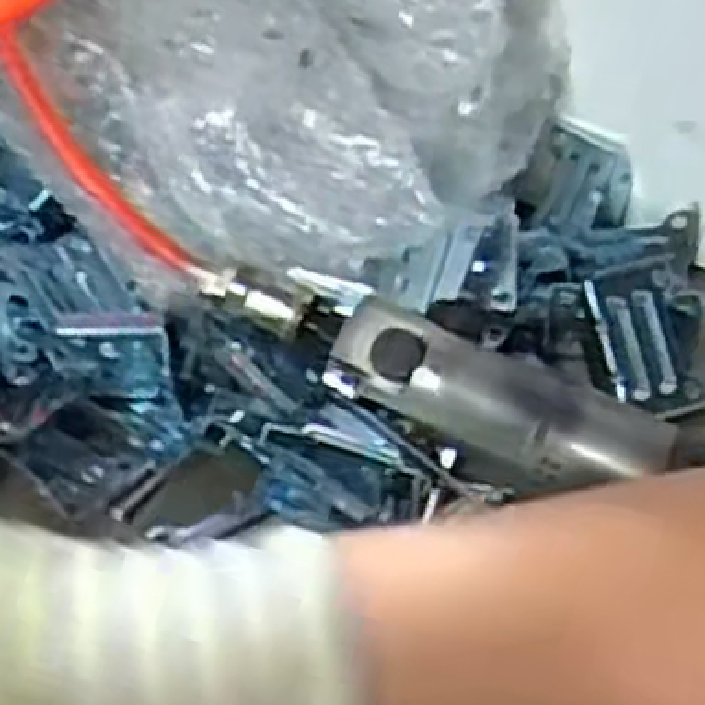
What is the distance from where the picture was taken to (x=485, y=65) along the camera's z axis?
505 millimetres

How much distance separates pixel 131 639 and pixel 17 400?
0.838 ft

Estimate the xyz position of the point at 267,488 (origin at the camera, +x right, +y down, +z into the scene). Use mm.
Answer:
(-30, 49, 467)

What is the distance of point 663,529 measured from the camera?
29.5 centimetres

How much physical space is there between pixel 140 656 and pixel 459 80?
12.35 inches

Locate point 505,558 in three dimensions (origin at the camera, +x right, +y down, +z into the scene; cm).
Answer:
(3.3, 4.5, 28.3)

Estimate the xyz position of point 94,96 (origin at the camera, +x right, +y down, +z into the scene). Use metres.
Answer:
(-0.090, -0.088, 0.478)

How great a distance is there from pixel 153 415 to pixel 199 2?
152 millimetres

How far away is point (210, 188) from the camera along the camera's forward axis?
18.97 inches

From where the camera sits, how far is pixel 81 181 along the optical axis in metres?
0.480

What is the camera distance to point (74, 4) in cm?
48.1

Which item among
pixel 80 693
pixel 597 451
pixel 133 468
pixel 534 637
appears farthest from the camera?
pixel 133 468

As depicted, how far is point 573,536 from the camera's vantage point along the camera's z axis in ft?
0.951

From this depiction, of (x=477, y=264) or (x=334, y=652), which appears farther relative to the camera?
(x=477, y=264)

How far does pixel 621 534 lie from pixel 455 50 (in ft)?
0.847

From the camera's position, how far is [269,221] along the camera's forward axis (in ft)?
1.583

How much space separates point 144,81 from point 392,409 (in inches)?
5.72

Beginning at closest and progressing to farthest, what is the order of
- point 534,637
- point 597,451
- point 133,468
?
point 534,637, point 597,451, point 133,468

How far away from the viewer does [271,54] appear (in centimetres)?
49.4

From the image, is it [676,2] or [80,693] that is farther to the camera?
[676,2]

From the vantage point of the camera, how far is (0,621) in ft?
0.792

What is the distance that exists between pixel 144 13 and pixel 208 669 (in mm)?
308

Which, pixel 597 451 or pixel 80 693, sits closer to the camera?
pixel 80 693
